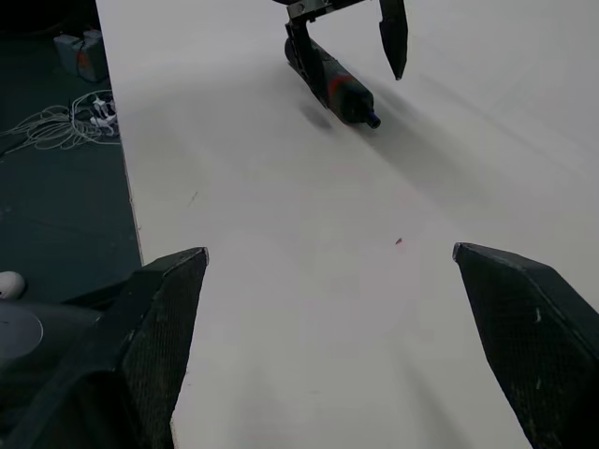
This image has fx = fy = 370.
Between the point at column 144, row 170 and the point at column 561, row 383, the one that lies farther from the camera is the point at column 144, row 170.
The point at column 565, row 340 has a depth from the camera of 0.061 m.
Comparing the point at column 153, row 420 and the point at column 492, row 124, the smaller distance from the camera belongs to the point at column 153, row 420.
Looking through the camera, the point at column 138, row 153 is about 0.311 m away.
By my estimate, the point at column 548, row 391 is 0.065 m from the camera.
